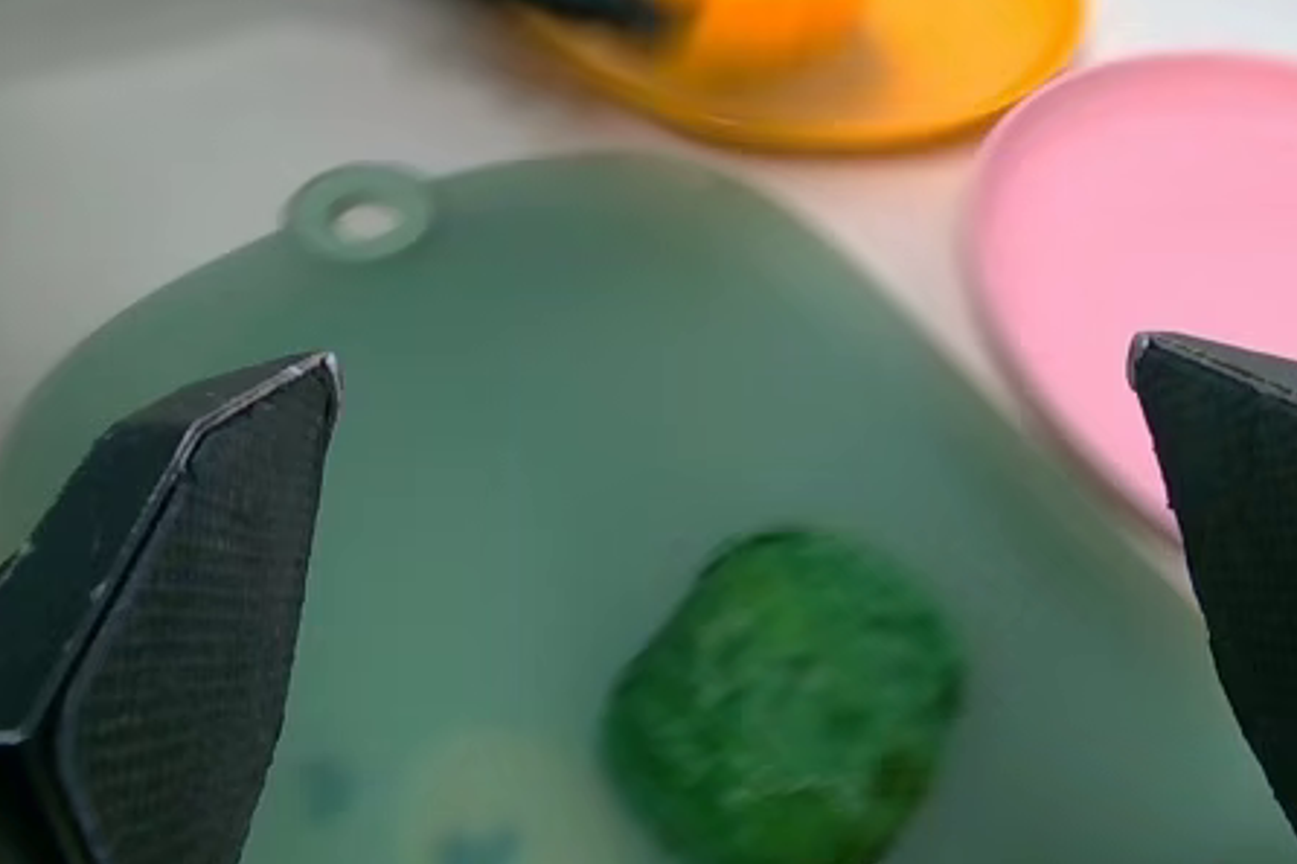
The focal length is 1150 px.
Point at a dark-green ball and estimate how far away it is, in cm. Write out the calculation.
Location: (775, 728)
Opposite edges: (678, 857), (906, 573)
Apparent size = sqrt((906 - 678)^2 + (857 - 573)^2) = 364 px
Real size ≈ 5.9 cm
Distance from the camera = focal length * real size / apparent size = 1150 * 5.9 / 364 = 18.6 cm
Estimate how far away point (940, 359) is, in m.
0.288
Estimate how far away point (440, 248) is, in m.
0.299
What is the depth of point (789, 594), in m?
0.190
